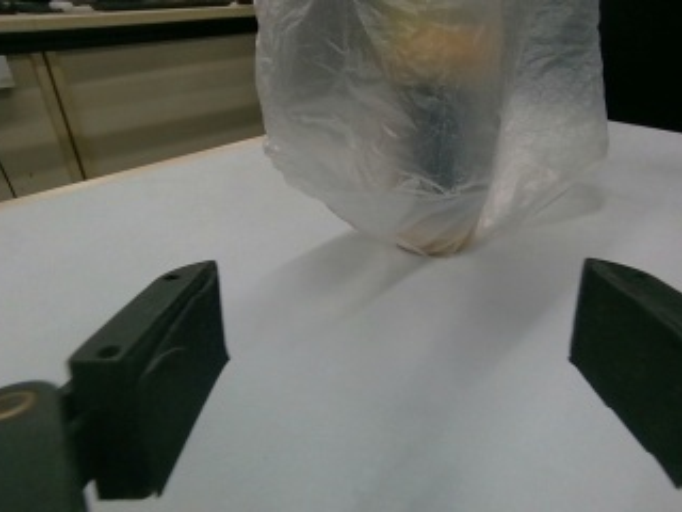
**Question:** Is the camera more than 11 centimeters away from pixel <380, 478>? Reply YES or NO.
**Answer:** YES.

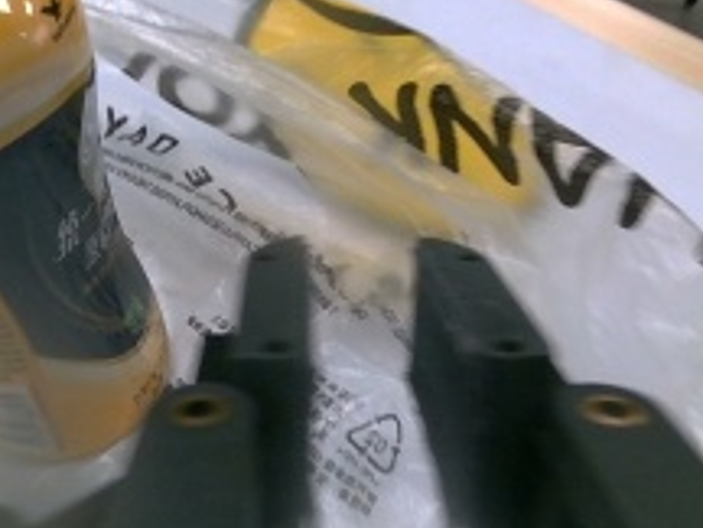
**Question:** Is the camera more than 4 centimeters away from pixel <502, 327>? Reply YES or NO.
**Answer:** YES.

